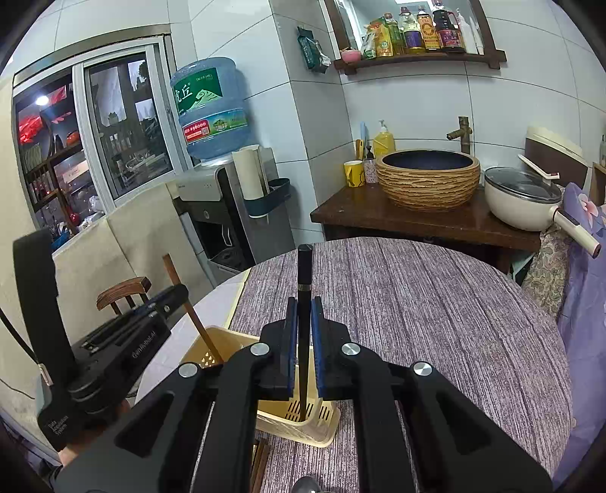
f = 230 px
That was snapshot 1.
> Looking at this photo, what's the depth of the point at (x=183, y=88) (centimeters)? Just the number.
58.3
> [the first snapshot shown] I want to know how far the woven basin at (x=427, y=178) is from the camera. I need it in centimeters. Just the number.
55.5
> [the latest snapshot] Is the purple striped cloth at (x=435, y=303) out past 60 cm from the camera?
no
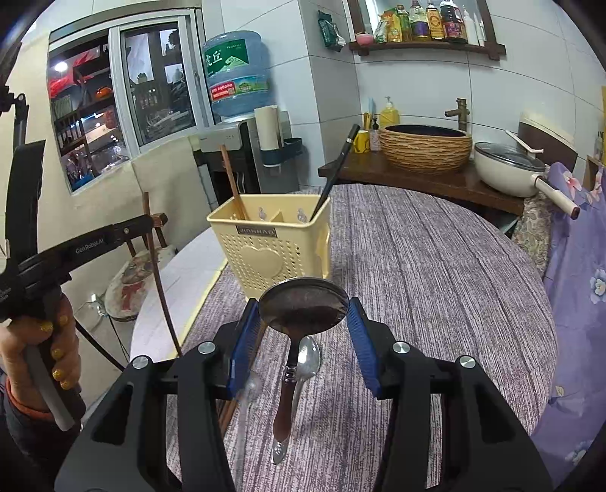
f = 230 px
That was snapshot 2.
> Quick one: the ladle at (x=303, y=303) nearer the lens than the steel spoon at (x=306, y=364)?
yes
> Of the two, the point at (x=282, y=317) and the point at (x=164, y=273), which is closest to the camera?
point at (x=282, y=317)
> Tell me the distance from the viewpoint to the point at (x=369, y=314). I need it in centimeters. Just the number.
30.0
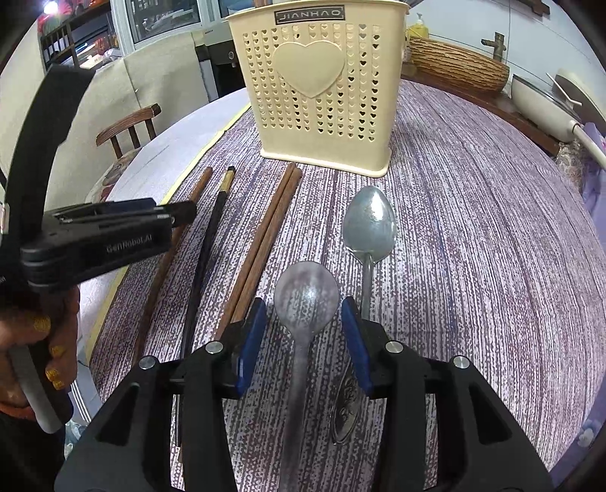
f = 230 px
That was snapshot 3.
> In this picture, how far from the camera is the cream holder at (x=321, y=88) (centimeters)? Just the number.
14.8
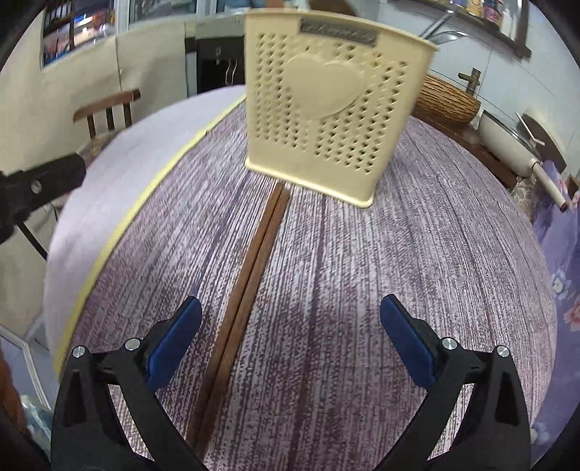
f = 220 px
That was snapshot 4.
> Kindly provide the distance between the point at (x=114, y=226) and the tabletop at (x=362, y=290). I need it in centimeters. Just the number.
20.7
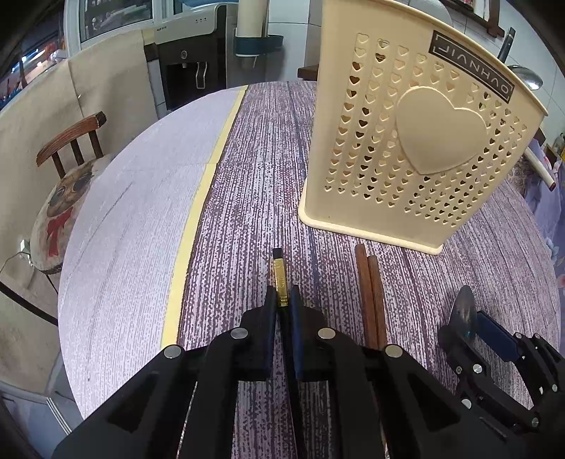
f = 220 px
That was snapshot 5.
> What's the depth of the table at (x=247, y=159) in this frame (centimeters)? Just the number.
20.7
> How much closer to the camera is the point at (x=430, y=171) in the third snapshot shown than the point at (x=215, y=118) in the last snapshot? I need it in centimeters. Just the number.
6.7
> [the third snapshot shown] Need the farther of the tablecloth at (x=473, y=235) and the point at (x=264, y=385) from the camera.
tablecloth at (x=473, y=235)
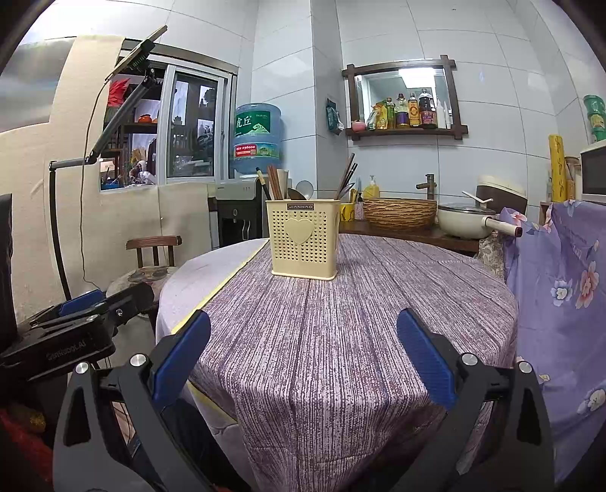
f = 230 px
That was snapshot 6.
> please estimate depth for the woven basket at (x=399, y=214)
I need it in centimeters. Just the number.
93.2
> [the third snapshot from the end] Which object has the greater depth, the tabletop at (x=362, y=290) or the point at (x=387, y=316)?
tabletop at (x=362, y=290)
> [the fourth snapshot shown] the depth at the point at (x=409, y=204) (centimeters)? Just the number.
21.1
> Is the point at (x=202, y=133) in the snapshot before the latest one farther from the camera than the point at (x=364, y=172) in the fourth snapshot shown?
yes
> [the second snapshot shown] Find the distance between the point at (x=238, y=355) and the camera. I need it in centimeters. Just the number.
7.8
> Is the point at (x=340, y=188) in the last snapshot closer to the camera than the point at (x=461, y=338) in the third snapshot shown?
no
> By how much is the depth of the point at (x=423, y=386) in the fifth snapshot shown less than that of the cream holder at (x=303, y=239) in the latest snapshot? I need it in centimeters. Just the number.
39.5
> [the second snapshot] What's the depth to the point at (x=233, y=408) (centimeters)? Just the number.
20.9
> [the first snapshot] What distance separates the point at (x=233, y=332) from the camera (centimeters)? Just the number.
21.7
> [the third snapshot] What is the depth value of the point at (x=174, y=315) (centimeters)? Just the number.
13.0
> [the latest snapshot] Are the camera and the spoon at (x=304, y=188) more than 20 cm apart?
yes
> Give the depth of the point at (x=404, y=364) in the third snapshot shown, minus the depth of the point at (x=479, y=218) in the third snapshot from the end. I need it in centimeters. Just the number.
-15.6
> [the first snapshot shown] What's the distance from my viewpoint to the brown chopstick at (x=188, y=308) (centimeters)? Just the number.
19.3
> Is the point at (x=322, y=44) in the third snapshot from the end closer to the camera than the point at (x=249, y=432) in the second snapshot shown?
yes
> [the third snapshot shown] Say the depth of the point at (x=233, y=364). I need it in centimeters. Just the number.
7.2
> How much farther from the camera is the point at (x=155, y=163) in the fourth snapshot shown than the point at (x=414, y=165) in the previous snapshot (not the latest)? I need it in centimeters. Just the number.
11.3
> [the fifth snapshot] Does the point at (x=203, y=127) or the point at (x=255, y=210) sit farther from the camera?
point at (x=203, y=127)
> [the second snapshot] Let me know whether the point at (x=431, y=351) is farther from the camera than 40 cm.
no
